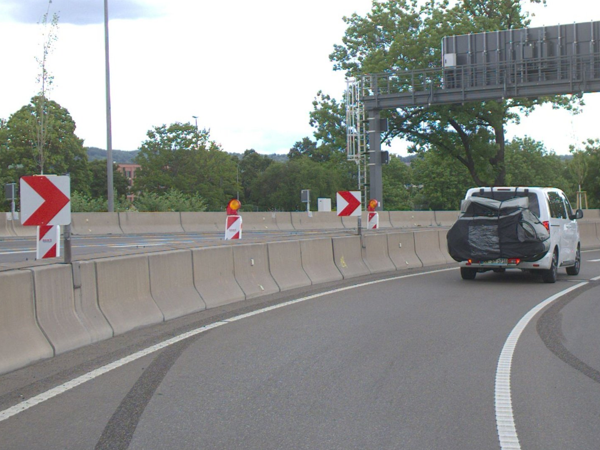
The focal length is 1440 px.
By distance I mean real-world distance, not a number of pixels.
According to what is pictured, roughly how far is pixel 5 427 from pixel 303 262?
15206 millimetres

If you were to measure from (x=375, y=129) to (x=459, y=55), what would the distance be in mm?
17007

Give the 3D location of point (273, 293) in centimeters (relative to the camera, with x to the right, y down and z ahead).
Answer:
(-41, 105, 2230)

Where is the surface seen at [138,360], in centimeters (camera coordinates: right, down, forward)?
(-153, 128, 1368)

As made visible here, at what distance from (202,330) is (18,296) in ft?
13.9

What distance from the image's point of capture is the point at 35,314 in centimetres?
1328

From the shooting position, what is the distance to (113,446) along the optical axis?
8.98 metres

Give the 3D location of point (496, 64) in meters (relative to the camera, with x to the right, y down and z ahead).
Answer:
(8.38, -6.80, 61.20)

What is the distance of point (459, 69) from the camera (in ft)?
204

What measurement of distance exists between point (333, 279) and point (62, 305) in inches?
471

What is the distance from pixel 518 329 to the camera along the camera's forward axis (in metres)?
18.2

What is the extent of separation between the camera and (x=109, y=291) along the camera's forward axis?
1559cm

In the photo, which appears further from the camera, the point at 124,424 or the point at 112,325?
the point at 112,325

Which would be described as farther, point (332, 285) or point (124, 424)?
point (332, 285)

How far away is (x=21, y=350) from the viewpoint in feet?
41.0

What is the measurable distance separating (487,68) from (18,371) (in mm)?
50787

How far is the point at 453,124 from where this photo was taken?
244 ft

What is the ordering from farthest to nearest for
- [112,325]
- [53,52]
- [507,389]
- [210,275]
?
[53,52], [210,275], [112,325], [507,389]

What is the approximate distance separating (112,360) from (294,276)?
1043cm

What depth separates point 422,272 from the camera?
30.2 metres

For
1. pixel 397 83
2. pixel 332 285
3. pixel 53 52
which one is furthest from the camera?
pixel 397 83

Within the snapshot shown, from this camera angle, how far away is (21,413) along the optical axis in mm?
10198

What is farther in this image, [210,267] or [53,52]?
[53,52]
